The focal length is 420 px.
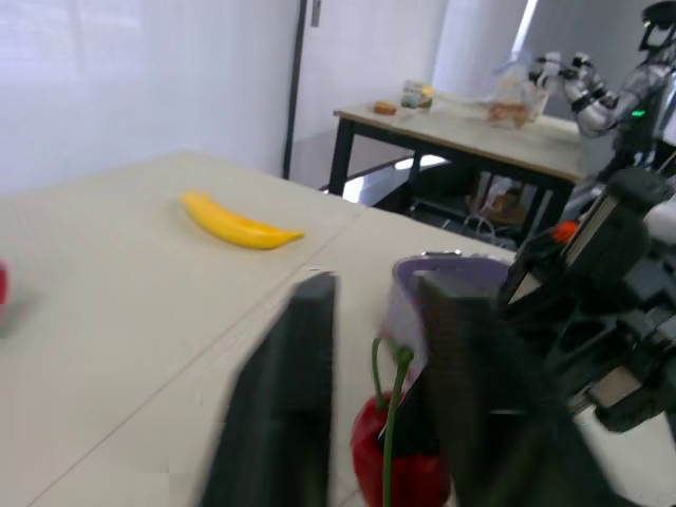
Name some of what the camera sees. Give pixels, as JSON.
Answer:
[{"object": "stem", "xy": [389, 431]}]

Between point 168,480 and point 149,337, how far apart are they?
139 mm

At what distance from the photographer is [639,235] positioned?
11.4cm

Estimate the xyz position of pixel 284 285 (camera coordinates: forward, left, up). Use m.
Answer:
(0.467, 0.061, -0.036)

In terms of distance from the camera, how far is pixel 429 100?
5.250 ft

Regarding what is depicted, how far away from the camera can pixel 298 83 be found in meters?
1.227

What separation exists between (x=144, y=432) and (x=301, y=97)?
114.9cm

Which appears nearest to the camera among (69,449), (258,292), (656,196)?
(656,196)

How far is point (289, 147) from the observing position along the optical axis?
50.33 inches

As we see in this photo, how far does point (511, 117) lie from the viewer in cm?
152.5

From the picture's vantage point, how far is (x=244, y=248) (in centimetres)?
52.2

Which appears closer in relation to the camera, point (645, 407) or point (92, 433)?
point (645, 407)

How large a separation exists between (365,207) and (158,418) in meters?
0.484

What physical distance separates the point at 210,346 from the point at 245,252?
0.554ft

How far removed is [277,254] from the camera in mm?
522

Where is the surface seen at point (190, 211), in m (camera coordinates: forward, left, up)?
(0.552, 0.198, 0.056)

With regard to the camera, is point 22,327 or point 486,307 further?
point 22,327

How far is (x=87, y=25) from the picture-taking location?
0.684 m
